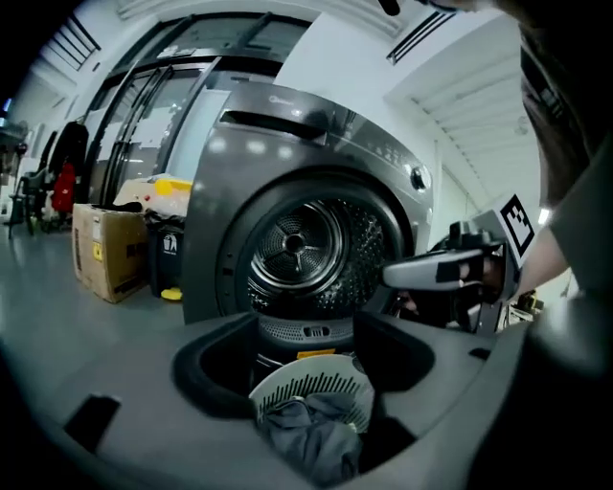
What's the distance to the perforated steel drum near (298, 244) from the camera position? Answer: 29.5 inches.
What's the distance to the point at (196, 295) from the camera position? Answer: 8.3 inches.
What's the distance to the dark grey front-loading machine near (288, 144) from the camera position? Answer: 8.4 inches.
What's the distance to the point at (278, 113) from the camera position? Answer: 8.0 inches.
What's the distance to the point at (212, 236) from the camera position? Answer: 8.2 inches.
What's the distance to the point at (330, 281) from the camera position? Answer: 30.8 inches.
